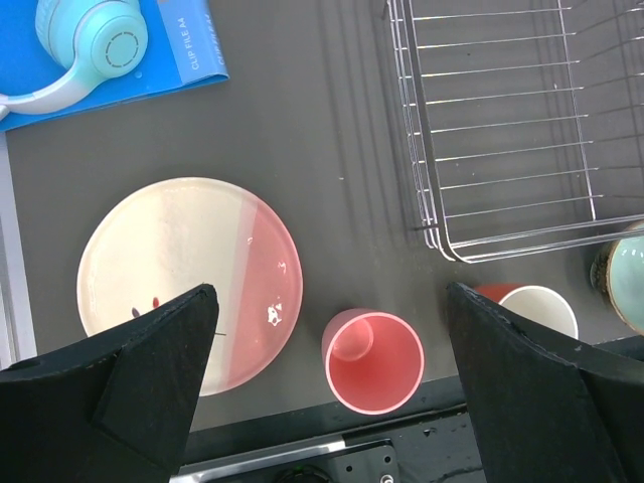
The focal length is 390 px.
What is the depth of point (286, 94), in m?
0.41
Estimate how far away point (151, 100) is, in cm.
39.0
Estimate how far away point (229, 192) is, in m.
0.39
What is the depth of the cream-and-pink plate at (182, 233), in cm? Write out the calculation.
Physical span ≈ 20.8 cm
Edge pixels: (99, 226), (292, 329)
Apparent span = √((292 − 99)² + (329 − 226)²) = 219 px
Distance = focal length × physical span ÷ apparent span = 390 × 20.8 ÷ 219 = 37.0 cm
